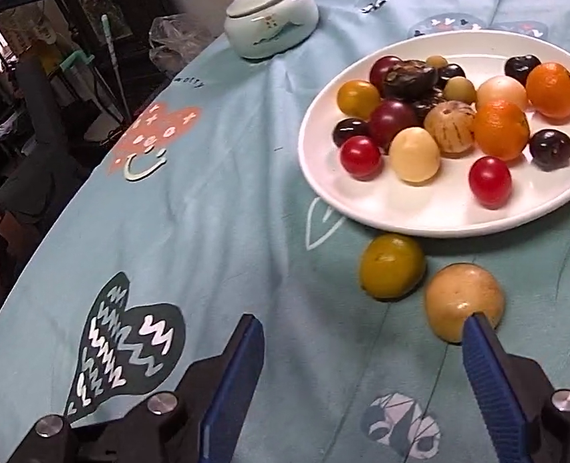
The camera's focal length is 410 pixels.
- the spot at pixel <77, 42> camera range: 1744 millimeters
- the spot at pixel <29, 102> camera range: 1847 millimeters
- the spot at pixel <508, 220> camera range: 208 millimeters
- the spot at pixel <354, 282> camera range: 271 millimeters
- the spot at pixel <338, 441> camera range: 212 millimeters
